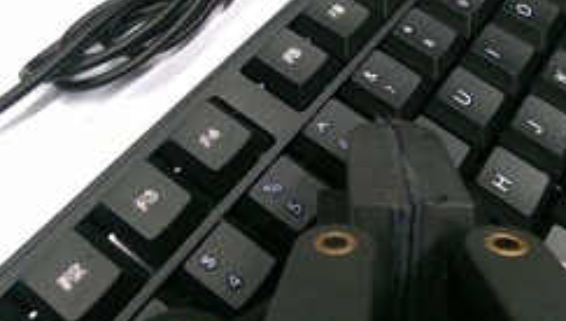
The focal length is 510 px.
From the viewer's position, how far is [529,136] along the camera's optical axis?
0.116 metres

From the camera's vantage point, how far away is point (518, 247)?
6.6cm

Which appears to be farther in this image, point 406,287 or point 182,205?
point 182,205

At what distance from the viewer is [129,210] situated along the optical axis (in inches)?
4.25

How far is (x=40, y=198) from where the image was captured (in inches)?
5.29

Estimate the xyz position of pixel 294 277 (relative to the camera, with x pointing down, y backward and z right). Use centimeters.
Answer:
(1.5, -6.4, 0.2)

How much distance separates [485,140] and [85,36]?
0.361 feet

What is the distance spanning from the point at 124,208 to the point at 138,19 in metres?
0.072

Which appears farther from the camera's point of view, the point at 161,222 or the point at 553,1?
the point at 553,1

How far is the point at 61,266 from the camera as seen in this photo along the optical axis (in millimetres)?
104

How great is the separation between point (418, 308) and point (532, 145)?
6.0 cm

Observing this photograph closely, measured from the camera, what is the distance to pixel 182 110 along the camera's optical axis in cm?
12.1

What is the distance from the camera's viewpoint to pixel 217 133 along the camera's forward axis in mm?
116

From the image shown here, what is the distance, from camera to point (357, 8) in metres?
0.132

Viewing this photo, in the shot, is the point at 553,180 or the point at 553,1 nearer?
the point at 553,180

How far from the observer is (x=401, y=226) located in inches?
2.93

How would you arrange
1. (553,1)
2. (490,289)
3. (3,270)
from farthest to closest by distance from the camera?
(553,1) > (3,270) > (490,289)

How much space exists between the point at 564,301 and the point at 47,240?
0.311 feet

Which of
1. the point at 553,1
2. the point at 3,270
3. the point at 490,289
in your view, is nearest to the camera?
the point at 490,289

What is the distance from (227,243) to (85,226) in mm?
29

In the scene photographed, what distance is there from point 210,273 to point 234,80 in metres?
0.048

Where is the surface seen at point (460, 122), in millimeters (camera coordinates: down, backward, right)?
(-9, -118, 43)

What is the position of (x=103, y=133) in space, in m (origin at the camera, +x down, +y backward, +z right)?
(-0.007, -0.142, -0.048)
